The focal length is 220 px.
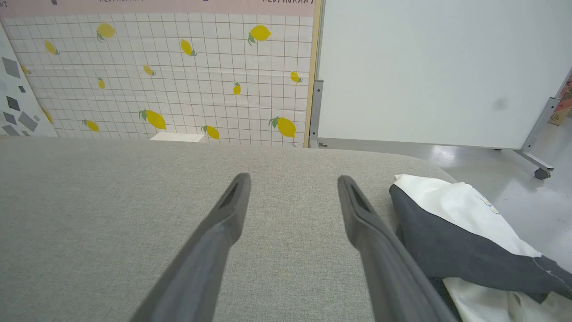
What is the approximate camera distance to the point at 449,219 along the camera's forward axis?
255 mm

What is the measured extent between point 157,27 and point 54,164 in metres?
0.65

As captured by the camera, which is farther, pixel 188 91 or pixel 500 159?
pixel 500 159

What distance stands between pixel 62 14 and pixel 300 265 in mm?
1238

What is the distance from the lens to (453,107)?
101.9cm

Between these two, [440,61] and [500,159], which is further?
[500,159]

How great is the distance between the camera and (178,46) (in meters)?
0.83

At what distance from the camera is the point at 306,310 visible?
20.0 centimetres

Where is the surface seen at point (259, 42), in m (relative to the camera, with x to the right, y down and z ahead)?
(-0.099, -0.437, 0.804)

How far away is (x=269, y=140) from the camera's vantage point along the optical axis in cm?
100.2

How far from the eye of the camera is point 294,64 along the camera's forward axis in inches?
32.89

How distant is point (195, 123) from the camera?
39.23 inches

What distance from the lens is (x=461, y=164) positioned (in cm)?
115.3

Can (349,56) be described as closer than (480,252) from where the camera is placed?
No

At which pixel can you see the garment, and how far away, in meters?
(460, 236), 0.226 meters

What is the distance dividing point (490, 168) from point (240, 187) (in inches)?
58.92

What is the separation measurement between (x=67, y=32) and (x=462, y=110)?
1.74m

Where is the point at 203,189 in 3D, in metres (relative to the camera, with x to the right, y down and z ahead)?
(-0.126, 0.043, 0.333)
